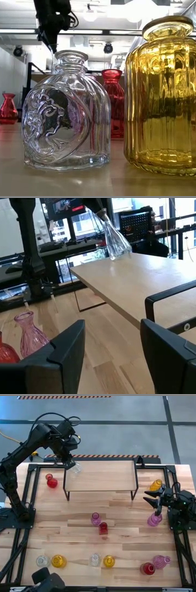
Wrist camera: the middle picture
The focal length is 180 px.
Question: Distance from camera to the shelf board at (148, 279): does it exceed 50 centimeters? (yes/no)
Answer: No.

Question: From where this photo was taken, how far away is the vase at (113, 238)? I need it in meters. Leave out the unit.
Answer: 0.466

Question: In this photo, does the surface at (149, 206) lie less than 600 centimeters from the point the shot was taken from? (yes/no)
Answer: Yes.

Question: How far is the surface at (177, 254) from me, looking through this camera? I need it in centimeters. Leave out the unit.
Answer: 327.1

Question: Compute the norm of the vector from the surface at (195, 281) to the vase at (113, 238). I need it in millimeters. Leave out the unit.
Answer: 338

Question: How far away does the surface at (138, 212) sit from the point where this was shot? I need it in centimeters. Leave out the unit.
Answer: 235.1

